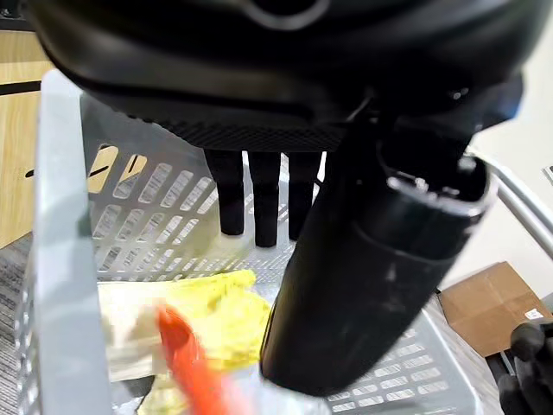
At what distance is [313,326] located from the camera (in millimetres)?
67

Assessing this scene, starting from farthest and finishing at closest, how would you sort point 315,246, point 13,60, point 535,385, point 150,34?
point 13,60 → point 535,385 → point 315,246 → point 150,34

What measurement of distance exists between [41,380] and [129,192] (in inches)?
4.99

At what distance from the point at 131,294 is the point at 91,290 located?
14.3 cm

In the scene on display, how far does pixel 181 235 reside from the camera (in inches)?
8.94

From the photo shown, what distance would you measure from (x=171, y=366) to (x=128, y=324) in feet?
0.157

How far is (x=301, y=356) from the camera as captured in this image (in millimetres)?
74

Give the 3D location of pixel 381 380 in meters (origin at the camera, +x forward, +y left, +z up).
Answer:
(0.285, -0.099, -0.177)

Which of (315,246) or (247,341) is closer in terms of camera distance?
(315,246)

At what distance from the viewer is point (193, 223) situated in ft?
0.729

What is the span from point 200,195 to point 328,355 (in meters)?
0.165

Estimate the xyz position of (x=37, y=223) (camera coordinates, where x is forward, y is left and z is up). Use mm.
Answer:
(97, 95, -2)

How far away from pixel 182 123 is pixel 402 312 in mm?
69

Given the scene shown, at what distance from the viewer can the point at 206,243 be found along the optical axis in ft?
0.804

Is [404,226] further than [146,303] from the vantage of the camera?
No

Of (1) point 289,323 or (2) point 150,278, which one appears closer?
(1) point 289,323

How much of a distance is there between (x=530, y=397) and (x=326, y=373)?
0.515 feet

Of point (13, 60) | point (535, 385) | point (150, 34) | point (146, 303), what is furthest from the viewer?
point (13, 60)

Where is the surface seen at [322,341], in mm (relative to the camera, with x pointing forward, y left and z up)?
(68, -8, -32)

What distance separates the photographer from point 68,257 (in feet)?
0.320

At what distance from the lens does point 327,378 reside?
75 millimetres

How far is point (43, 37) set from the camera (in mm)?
44

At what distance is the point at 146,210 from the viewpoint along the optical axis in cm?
19.4
